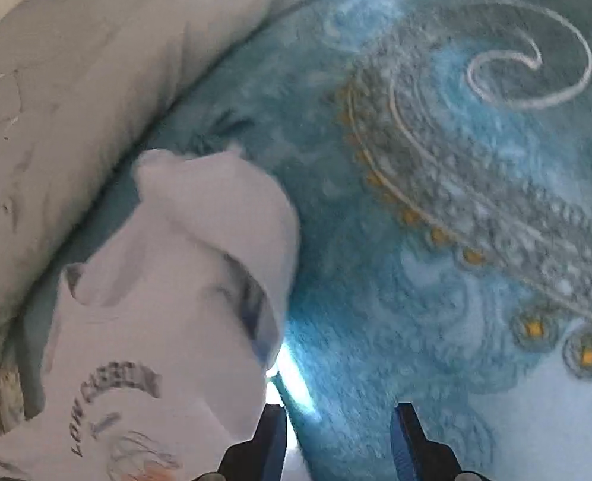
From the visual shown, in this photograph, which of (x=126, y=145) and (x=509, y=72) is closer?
(x=509, y=72)

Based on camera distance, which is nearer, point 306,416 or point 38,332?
point 306,416

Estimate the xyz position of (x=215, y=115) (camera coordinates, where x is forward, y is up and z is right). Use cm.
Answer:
(23.5, 8.6, -5.4)

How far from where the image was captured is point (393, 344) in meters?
0.141

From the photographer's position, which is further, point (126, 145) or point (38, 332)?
point (38, 332)

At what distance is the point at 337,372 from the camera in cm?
15.2

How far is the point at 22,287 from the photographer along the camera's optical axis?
351 mm

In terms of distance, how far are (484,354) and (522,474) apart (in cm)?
5.1

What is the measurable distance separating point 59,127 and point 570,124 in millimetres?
390

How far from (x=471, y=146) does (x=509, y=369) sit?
93 millimetres

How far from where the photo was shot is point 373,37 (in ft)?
0.604

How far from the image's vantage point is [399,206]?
6.05 inches

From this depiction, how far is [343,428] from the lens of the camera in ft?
0.472

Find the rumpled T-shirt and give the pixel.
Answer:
(171, 293)

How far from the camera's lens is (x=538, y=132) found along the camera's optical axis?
127mm

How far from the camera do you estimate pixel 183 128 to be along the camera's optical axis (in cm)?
25.3

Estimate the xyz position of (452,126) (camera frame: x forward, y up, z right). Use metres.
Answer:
(0.149, 0.054, 0.067)

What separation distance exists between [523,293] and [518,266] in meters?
0.011
